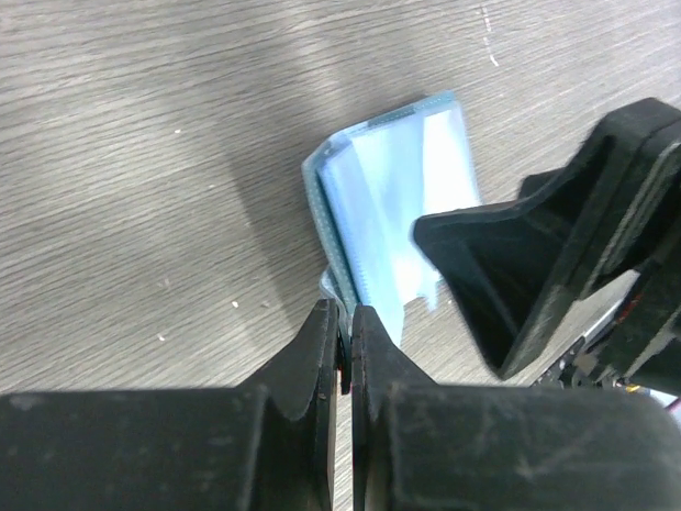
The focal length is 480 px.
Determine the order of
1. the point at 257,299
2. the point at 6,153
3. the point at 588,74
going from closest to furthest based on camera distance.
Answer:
the point at 6,153 < the point at 257,299 < the point at 588,74

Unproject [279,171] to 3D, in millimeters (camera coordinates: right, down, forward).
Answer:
(-28, -39, 224)

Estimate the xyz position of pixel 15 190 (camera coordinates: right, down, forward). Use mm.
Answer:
(-113, -23, 166)

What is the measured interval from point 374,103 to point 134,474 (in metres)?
0.24

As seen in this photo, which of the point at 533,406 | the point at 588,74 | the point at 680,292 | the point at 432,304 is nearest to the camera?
the point at 533,406

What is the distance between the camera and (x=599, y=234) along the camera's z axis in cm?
12.0

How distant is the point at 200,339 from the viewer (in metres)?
0.21

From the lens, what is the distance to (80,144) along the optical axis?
0.579 ft

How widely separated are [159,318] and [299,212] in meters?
0.08

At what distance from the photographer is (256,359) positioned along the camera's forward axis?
227mm

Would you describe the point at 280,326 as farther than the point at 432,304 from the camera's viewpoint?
No

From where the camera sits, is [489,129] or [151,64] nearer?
[151,64]

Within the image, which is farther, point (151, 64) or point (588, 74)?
point (588, 74)

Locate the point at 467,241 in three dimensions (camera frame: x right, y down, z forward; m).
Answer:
(0.050, -0.006, 0.184)

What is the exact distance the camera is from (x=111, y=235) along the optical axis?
0.608 feet

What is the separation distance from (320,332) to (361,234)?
0.12 m

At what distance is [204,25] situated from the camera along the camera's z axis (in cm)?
19.8

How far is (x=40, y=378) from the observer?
0.18 metres

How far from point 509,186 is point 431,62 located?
0.346ft

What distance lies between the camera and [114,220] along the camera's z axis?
0.18m

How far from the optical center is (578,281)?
0.13 meters

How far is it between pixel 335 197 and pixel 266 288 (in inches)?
2.13

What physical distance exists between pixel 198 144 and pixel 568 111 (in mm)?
292
